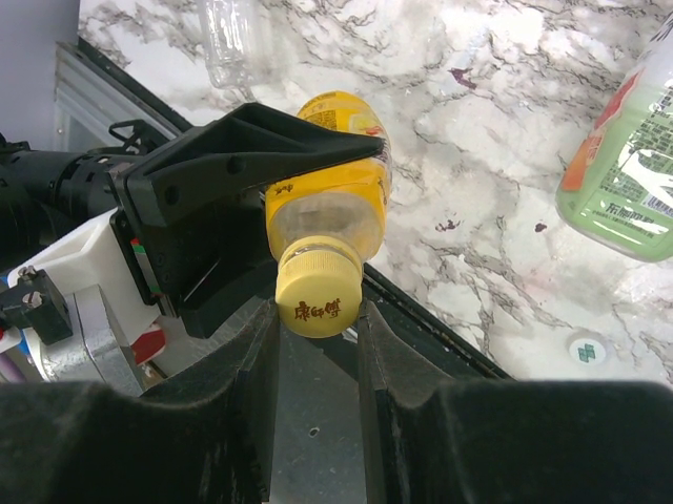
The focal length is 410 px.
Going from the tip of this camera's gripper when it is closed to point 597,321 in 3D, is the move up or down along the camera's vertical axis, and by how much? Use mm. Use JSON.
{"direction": "down", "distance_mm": 40}

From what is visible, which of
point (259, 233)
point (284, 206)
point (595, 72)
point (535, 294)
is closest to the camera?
point (284, 206)

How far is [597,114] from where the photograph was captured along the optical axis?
0.315 m

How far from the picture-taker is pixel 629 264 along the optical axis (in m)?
0.336

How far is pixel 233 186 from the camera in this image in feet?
0.603

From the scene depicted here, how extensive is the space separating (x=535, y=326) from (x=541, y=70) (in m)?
0.226

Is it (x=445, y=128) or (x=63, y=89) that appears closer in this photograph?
(x=445, y=128)

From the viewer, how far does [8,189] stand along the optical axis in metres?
0.202

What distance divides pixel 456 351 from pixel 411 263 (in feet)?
0.355

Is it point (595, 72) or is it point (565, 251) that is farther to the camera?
point (565, 251)

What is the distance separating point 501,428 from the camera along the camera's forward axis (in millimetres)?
32

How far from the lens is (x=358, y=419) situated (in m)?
0.545

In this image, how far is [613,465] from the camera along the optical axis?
0.030m

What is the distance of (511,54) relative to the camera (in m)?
0.331

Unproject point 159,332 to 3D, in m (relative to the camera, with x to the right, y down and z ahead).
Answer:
(-0.311, 0.133, 0.707)

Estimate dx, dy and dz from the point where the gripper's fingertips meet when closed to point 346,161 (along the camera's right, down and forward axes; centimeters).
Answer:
(0.9, -6.7, 6.1)

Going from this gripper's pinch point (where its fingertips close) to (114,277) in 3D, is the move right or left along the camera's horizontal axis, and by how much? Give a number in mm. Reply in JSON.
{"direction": "left", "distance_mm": 90}

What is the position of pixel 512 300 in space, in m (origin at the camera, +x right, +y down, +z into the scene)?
(0.166, 0.044, 0.394)

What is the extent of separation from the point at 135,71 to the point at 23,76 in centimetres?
19.9

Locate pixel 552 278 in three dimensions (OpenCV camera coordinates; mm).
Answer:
(192, 21, 370)

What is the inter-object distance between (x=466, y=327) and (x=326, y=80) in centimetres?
29.2

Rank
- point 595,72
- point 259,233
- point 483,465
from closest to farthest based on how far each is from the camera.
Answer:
point 483,465 < point 259,233 < point 595,72

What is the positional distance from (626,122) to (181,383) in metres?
0.288

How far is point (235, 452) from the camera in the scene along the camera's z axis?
0.069 meters

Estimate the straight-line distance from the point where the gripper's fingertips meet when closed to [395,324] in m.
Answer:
0.336

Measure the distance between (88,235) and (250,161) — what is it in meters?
0.073

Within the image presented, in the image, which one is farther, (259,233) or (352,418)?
(352,418)
